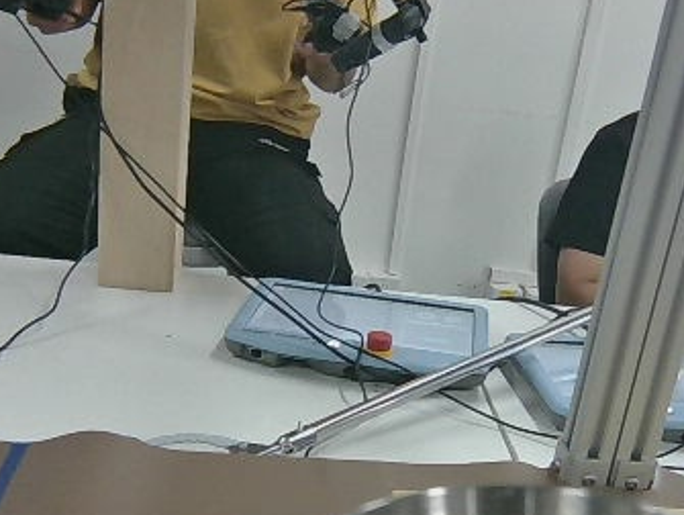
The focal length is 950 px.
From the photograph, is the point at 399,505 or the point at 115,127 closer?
the point at 399,505

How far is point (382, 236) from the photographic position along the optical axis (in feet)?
8.59

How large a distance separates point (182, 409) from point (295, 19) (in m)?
0.89

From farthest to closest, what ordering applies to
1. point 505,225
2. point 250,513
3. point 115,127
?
point 505,225
point 115,127
point 250,513

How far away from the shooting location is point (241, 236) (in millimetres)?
1490

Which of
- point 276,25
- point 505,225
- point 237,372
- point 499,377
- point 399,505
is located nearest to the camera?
point 399,505

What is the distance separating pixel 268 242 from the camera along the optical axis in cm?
145.3

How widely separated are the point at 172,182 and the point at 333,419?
455 mm

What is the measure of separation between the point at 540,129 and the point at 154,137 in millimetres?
1580

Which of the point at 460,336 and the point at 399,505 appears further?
the point at 460,336

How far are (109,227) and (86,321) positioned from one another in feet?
0.48

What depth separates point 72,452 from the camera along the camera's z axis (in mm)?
624

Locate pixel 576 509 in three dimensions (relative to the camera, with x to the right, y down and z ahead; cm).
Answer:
(4.1, 4.4, 16.0)

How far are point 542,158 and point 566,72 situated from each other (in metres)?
0.23

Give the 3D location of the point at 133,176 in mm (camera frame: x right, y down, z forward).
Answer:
(-252, -96, 1202)

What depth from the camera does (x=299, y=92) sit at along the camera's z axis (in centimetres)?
170.1

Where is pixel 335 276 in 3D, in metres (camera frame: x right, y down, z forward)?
(-0.009, 0.029, 1.428)

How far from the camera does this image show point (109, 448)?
0.63 meters

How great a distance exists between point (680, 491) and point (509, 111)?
1.99 metres

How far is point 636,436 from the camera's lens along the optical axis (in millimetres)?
633

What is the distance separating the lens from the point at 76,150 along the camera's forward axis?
1.51 meters

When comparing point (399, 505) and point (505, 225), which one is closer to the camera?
point (399, 505)

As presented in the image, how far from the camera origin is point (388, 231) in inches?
102.99
